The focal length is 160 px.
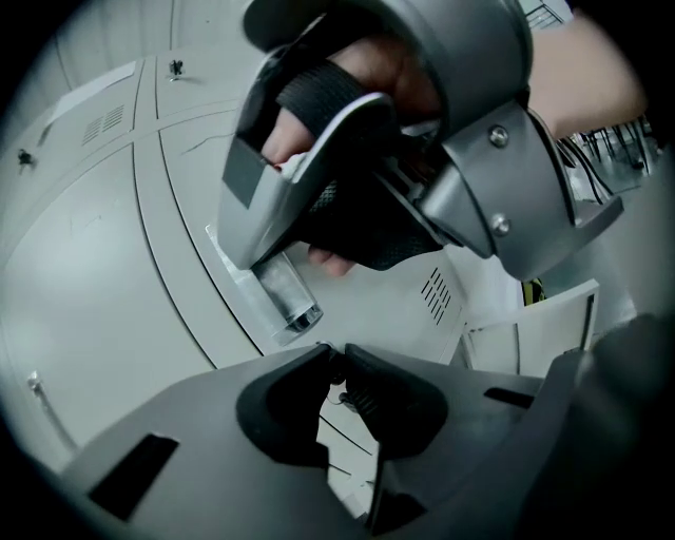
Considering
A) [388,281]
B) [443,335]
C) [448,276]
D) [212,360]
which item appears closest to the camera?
[212,360]

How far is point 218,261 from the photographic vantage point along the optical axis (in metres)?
0.101

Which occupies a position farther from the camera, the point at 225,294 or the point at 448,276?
the point at 448,276

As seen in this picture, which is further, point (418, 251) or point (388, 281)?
point (388, 281)

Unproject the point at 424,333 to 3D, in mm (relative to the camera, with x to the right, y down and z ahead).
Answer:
(115, 86, 187)

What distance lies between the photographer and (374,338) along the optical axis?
0.144m

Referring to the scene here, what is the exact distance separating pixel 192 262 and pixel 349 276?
0.131 meters

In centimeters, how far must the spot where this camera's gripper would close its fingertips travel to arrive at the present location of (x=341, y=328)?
2.6

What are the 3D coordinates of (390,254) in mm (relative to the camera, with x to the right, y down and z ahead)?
(37, -10, 108)

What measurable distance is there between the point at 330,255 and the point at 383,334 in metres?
0.098

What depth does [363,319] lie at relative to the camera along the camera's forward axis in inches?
5.79

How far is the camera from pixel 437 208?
0.058 meters

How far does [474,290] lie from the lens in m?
0.231

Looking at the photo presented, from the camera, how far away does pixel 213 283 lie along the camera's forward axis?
3.83 inches

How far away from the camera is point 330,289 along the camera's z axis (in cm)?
14.0

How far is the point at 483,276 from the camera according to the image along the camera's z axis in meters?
0.211

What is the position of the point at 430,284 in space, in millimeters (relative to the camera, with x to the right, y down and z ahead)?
(137, 23, 214)

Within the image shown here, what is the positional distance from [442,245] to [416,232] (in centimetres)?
2.1

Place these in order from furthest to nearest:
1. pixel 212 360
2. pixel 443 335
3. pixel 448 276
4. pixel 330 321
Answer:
pixel 448 276
pixel 443 335
pixel 330 321
pixel 212 360

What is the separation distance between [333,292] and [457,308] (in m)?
0.240

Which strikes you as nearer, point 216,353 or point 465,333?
point 216,353

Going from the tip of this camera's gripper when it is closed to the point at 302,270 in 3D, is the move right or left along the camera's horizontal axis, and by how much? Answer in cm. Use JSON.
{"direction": "left", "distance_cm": 3.7}

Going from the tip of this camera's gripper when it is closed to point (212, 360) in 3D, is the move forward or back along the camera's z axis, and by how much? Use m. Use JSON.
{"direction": "back", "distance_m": 0.025}

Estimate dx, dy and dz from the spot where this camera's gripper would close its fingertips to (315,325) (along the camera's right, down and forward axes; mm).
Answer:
(-25, -7, 16)

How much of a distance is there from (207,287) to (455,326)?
33.0cm

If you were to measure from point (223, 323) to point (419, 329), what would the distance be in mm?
208

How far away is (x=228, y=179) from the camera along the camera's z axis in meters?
0.060
